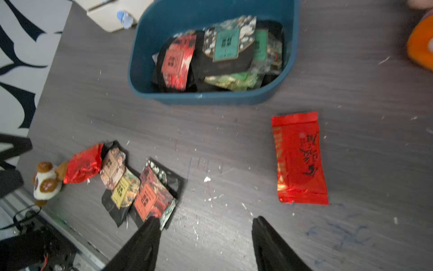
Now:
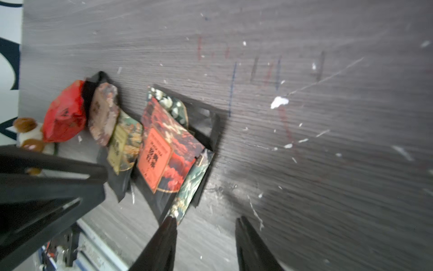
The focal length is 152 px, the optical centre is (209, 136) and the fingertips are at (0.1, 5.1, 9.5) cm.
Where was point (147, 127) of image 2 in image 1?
[143, 182]
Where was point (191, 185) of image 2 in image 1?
[165, 217]
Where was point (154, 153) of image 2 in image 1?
[146, 197]
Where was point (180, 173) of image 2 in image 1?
[160, 210]
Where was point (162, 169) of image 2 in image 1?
[149, 207]
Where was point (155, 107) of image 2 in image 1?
[149, 172]
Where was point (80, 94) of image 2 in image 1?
[98, 154]
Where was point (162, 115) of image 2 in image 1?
[153, 177]
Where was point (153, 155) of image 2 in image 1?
[145, 199]
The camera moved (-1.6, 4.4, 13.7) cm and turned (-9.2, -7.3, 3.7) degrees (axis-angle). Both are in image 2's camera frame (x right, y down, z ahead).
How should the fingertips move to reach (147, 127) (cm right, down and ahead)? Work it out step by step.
Match in image 1: (143, 182)
Lens distortion: small, but non-square pixels can throw off triangulation
Estimated depth: about 14.8 cm
Right of the camera = (x - centre x) * depth / focal length = (147 - 209) * 14.8 / 152 = -6.0 cm
Down from the camera = (y - centre y) * depth / focal length = (127 - 136) * 14.8 / 152 = -0.9 cm
Offset = (right, down, depth) - fingertips = (-6.0, -0.9, 14.8) - (0.1, 5.1, 9.5) = (-6.1, -6.0, 5.3) cm
Between the fingers? no
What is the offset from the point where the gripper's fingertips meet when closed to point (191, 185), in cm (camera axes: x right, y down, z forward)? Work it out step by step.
Match in image 1: (165, 217)
Lens distortion: small
With the camera's turn undone = (165, 217) rotated by (9.2, 7.3, -3.7) degrees = (192, 188)
Parallax in y = 188 - 185 = 3 px, too small to triangulate
Estimated depth: about 12.5 cm
Right of the camera: about -1.5 cm
Down from the camera: about 3.8 cm
Offset = (right, down, depth) - fingertips = (-1.5, 3.8, 12.5) - (0.1, 5.1, 9.5) = (-1.6, -1.3, 3.0) cm
Between the fingers? no
